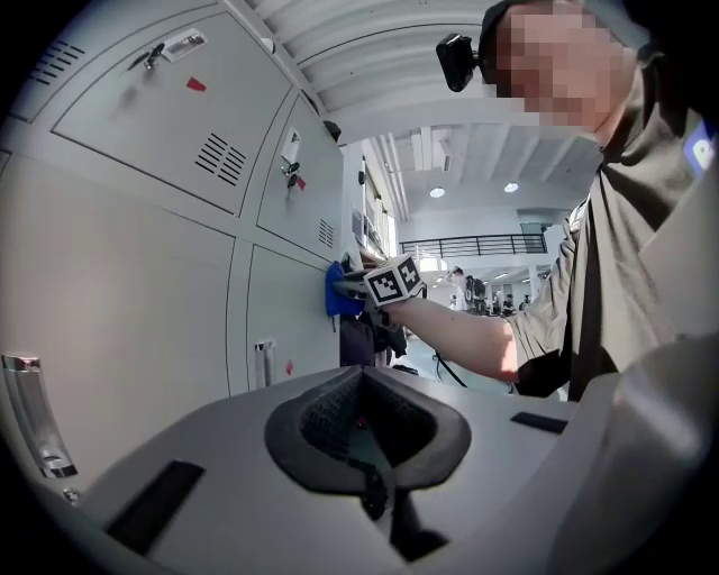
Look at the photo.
So how far away from us is point (393, 169) in this picture?
Answer: 389.2 cm
How much further from the lens than point (290, 341) is point (464, 200)?
Answer: 441.6 cm
What distance separates point (328, 213) from the camera?
Answer: 44.9 cm
farther from camera: point (393, 326) or point (382, 346)?
Answer: point (382, 346)
